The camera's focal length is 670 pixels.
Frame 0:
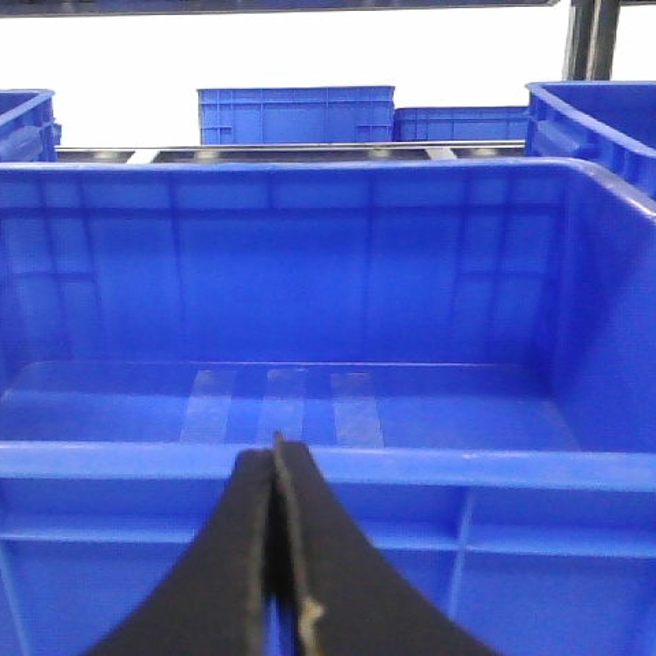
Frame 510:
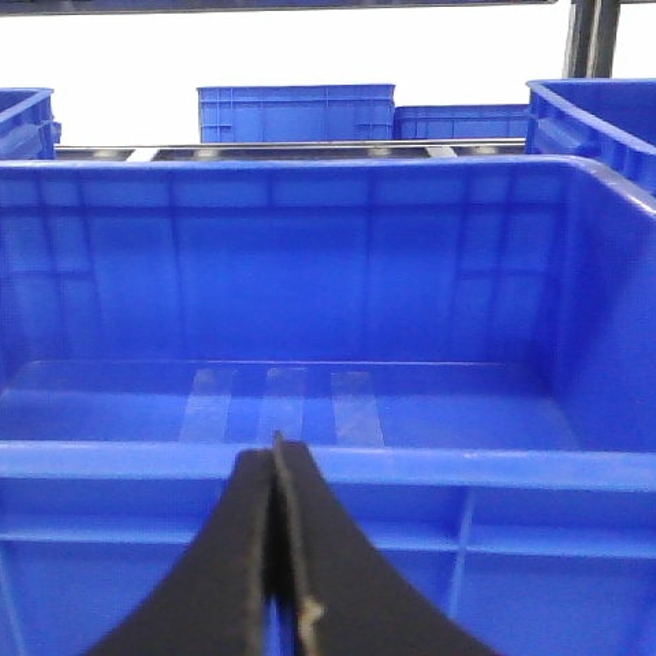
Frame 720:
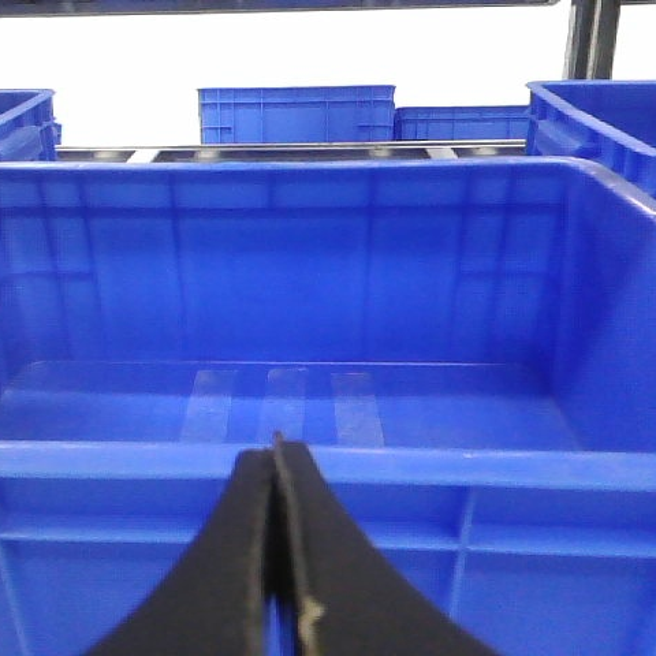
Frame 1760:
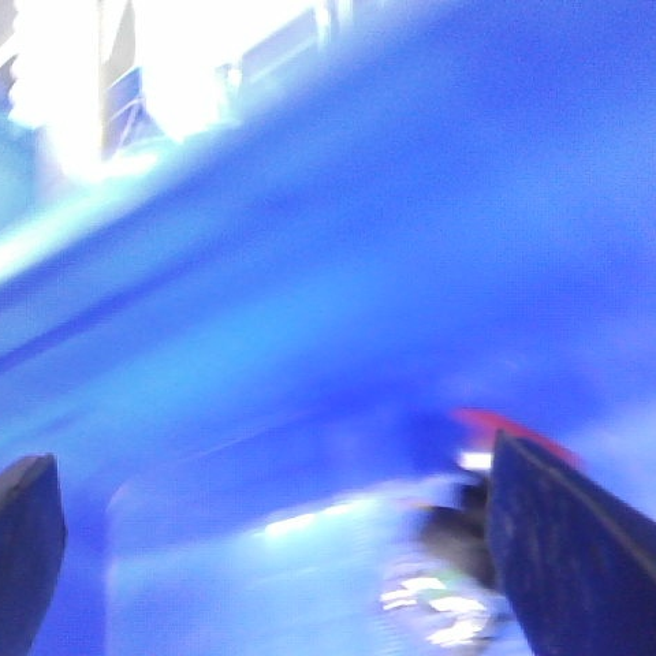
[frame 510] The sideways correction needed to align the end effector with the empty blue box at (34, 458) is 6.7cm left.
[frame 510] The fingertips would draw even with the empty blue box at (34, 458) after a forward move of 6.5cm.
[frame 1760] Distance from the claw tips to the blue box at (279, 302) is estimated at 11.9cm.
